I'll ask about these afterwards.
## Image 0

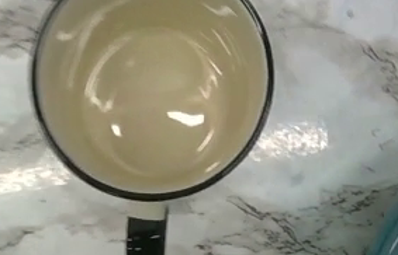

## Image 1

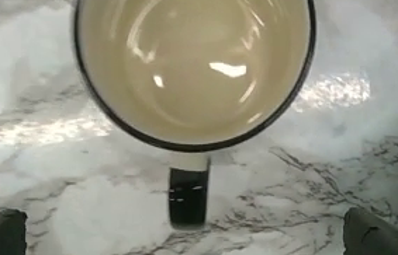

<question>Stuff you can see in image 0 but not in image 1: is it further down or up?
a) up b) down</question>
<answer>a</answer>
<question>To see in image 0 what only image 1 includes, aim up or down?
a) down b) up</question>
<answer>a</answer>
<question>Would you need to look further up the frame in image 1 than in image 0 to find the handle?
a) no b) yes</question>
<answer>b</answer>
